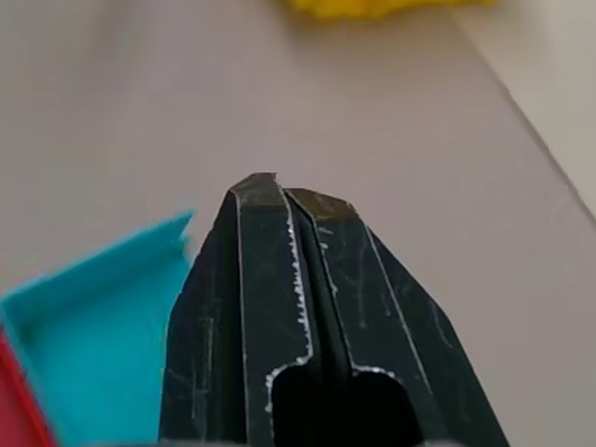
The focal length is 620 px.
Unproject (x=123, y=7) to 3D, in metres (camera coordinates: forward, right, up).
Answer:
(0.279, -0.082, 0.102)

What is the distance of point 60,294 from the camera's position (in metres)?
0.189

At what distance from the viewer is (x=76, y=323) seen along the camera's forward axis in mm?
200

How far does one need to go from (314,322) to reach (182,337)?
0.014m

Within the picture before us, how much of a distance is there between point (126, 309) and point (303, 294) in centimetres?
15.3

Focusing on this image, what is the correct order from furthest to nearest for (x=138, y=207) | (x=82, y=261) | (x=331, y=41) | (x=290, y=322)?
(x=331, y=41)
(x=138, y=207)
(x=82, y=261)
(x=290, y=322)

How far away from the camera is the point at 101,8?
274 millimetres

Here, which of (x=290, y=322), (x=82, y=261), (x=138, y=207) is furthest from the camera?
(x=138, y=207)

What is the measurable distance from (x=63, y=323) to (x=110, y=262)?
0.086 ft

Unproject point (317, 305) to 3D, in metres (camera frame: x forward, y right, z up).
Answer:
(0.067, 0.002, -0.008)

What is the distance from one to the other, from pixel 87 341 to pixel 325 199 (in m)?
0.143

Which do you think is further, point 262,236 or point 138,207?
point 138,207

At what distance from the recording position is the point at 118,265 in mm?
199

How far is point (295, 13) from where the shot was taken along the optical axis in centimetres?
31.4

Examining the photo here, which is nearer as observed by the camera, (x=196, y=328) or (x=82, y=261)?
(x=196, y=328)

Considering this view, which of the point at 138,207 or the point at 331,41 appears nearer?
the point at 138,207

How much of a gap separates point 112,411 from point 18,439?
0.092 feet

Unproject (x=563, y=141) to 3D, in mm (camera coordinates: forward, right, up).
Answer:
(334, 138, 43)

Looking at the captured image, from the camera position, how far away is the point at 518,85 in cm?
34.6

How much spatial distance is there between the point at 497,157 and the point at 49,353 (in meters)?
0.225

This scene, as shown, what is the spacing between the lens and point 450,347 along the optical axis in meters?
0.066

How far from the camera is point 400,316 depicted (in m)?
0.067

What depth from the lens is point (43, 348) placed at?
0.194 meters
